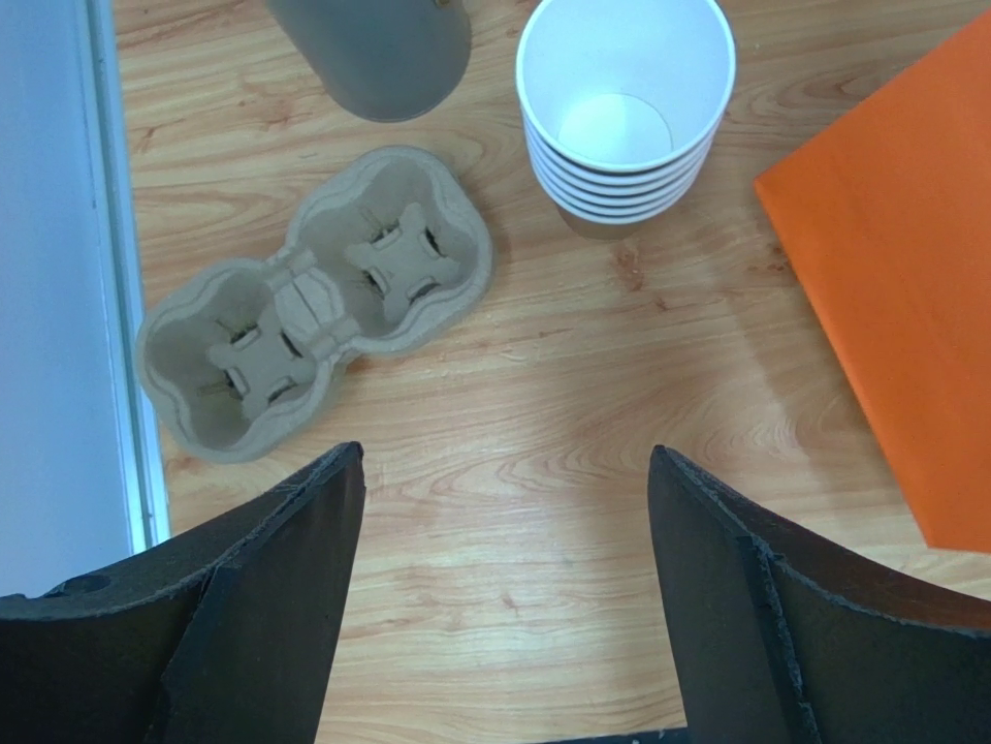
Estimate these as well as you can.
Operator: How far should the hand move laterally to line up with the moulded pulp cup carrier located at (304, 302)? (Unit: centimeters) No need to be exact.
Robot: left 11
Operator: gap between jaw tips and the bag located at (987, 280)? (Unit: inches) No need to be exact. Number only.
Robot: 8
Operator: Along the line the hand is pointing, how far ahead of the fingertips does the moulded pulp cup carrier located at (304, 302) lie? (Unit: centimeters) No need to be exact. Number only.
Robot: 19
